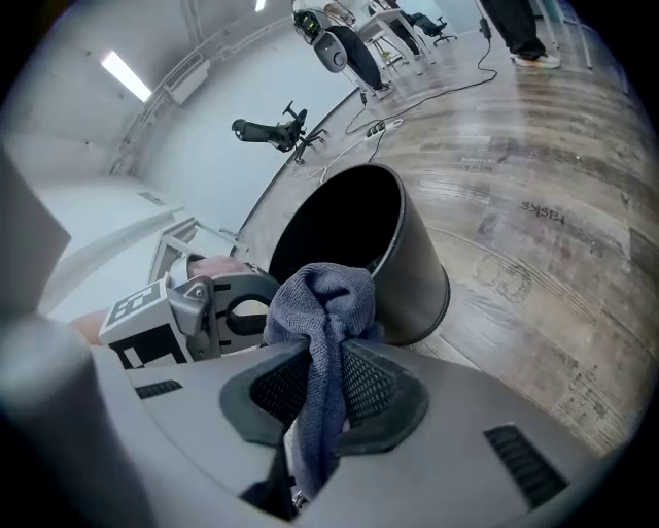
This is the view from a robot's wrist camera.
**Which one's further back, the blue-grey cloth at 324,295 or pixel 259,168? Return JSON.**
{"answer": "pixel 259,168"}

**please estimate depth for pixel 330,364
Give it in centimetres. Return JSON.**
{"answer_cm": 9.4}

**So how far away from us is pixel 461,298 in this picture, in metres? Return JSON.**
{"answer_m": 0.233}

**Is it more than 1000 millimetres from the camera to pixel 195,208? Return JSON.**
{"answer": true}

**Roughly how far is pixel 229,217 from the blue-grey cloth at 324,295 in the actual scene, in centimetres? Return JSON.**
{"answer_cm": 369.5}

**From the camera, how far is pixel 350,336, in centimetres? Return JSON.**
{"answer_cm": 10.1}

